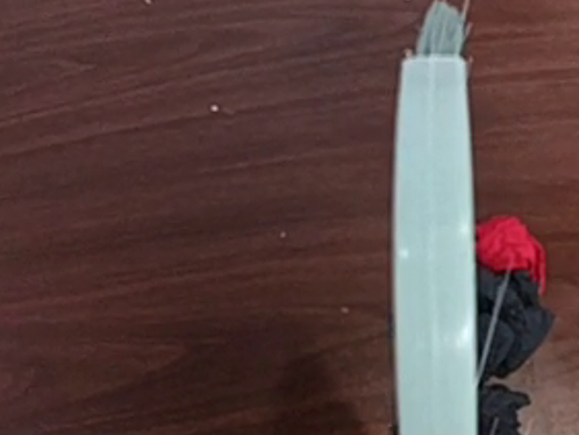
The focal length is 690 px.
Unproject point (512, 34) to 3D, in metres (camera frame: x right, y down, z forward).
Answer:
(0.133, -0.114, 0.399)

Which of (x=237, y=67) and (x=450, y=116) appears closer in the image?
(x=450, y=116)

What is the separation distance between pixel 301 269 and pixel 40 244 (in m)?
0.137

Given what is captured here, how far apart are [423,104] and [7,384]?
0.906 feet

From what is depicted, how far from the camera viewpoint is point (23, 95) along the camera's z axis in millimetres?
401

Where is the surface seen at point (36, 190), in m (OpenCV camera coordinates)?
(-0.138, -0.015, 0.363)

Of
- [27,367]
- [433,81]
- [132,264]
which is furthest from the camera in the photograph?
[132,264]

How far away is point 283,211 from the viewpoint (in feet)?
1.126

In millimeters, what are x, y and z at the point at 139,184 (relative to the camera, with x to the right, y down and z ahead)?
(-79, -17, 359)

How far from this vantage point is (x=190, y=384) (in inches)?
11.80

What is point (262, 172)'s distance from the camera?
356 millimetres

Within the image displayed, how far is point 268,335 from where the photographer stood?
12.17 inches

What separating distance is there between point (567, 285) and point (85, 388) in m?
0.230

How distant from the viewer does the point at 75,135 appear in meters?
0.381

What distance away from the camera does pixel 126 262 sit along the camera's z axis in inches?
13.18

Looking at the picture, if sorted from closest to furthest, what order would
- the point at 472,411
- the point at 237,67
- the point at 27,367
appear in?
the point at 472,411 < the point at 27,367 < the point at 237,67

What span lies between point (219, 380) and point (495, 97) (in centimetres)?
21.4

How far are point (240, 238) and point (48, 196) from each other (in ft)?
0.362

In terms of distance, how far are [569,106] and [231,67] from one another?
19.5 cm

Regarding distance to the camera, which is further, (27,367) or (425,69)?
(27,367)

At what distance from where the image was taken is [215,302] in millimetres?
320

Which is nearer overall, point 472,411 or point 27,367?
point 472,411

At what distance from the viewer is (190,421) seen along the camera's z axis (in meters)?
0.291
